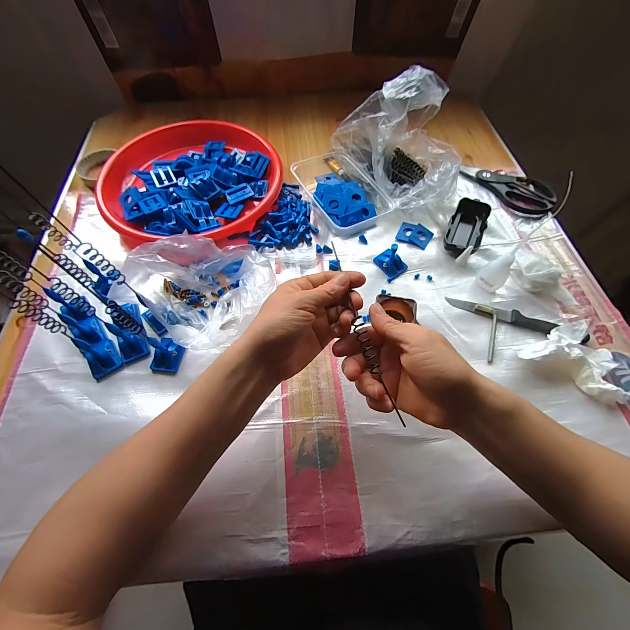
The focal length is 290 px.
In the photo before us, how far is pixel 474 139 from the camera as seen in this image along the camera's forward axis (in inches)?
23.84

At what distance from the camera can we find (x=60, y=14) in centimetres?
80.5

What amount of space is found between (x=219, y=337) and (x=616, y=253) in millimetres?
1722

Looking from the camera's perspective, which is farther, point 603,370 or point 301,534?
point 603,370

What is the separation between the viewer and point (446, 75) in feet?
2.243

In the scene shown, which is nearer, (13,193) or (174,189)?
(174,189)

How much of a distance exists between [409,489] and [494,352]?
0.202m

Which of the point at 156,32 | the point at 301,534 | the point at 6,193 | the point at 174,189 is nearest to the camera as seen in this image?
the point at 301,534

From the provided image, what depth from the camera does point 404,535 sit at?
0.283m

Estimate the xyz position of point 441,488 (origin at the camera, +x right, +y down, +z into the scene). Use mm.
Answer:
(133, 183, 305)

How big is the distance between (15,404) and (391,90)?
663mm

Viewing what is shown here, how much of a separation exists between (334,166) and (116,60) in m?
0.516

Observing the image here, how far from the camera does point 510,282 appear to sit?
429 mm

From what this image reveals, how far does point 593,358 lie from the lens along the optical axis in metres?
0.358

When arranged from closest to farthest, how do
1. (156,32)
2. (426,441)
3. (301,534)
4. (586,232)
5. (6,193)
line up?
(301,534) → (426,441) → (156,32) → (6,193) → (586,232)

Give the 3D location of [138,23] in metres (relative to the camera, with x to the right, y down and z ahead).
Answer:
(-0.341, -0.562, 0.559)

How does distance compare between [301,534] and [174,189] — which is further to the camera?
[174,189]

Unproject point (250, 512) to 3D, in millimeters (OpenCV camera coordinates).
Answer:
(-65, 199, 291)

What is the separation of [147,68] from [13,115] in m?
0.603

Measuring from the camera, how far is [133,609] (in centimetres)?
85.1

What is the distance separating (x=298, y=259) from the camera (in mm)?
454

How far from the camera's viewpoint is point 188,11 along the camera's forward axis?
1.821 ft

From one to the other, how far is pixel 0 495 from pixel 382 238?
570 millimetres
